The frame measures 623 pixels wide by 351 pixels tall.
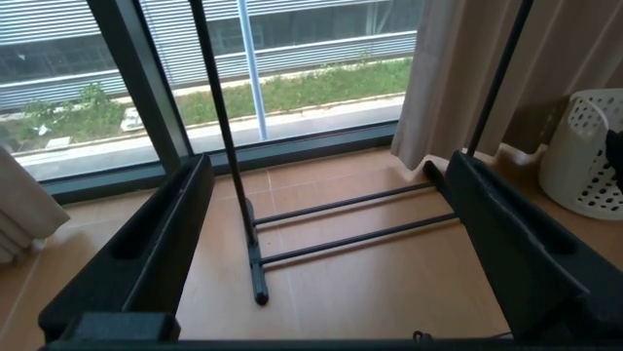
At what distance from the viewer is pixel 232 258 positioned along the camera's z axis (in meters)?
1.276

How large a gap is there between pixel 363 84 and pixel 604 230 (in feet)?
3.350

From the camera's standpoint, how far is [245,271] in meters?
1.263

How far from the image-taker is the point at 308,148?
154.6 cm

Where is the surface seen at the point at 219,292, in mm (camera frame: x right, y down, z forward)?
(-333, 441, 1197)

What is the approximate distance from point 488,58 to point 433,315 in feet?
2.790

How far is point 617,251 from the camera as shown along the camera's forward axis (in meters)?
1.015

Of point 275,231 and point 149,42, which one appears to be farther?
point 275,231

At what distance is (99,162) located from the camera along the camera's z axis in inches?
53.26

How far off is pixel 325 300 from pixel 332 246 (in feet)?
0.744

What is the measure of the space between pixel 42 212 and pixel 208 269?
2.048 ft

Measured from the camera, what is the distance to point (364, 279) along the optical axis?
3.967 feet

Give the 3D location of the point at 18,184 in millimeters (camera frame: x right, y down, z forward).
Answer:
(-971, 30, 1060)

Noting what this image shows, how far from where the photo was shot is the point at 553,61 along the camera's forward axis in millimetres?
1060

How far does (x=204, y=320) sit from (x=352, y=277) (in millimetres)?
559

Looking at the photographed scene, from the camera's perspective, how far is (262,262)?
1231 mm

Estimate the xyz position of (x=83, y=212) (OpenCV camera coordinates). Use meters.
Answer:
(-0.970, 0.156, 1.363)

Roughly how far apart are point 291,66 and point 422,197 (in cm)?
85.9

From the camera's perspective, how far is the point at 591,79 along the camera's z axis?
1.080 metres

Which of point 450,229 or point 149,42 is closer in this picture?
point 149,42
